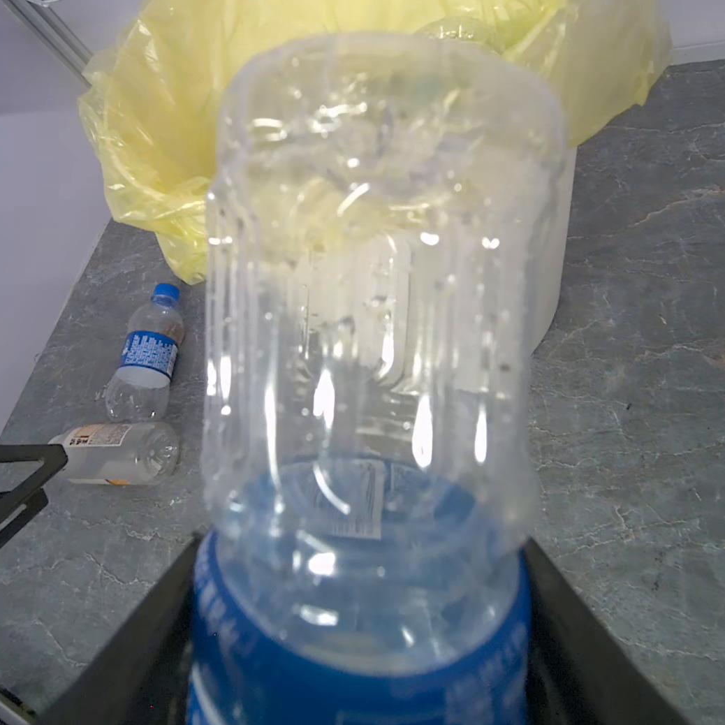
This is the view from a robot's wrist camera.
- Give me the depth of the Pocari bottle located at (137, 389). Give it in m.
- 0.501m
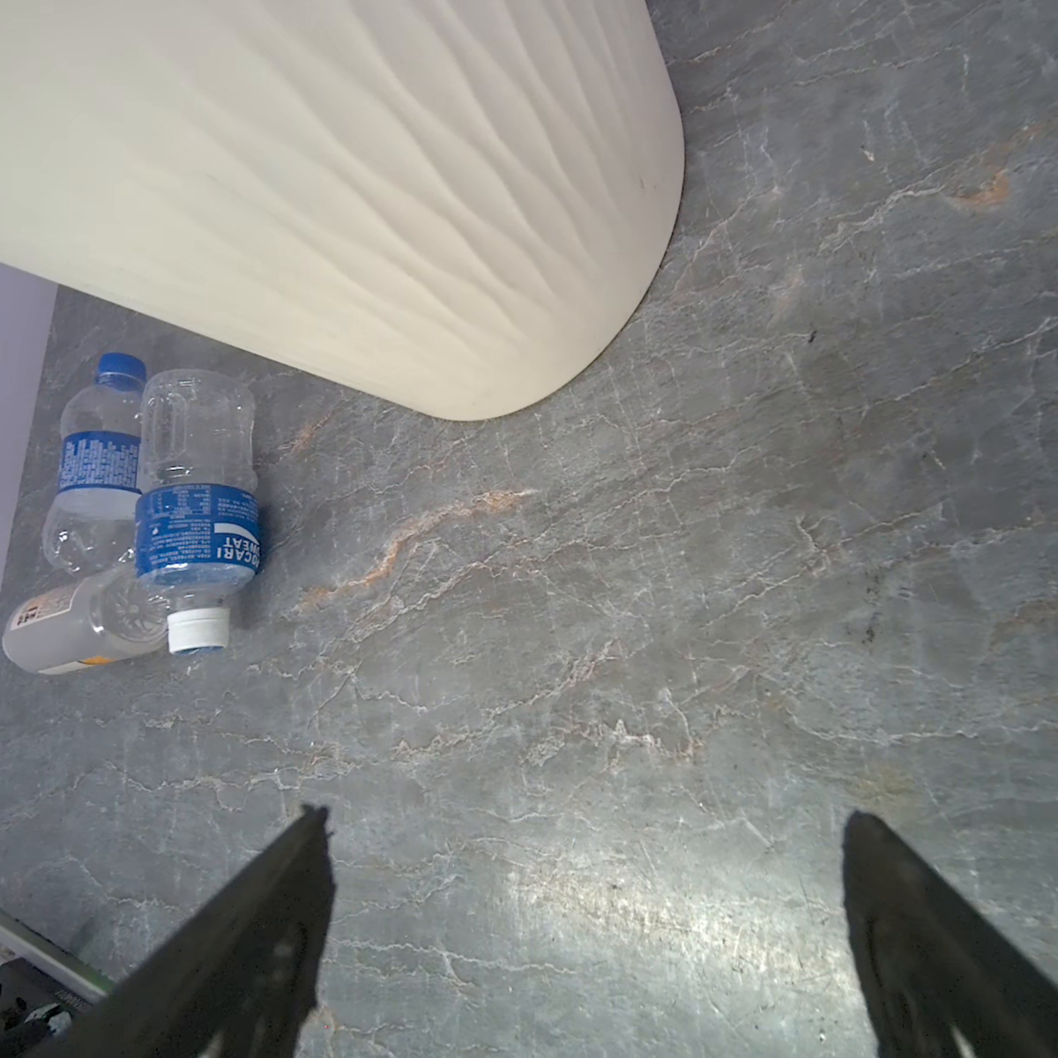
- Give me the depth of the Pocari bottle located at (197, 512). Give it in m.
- 0.346m
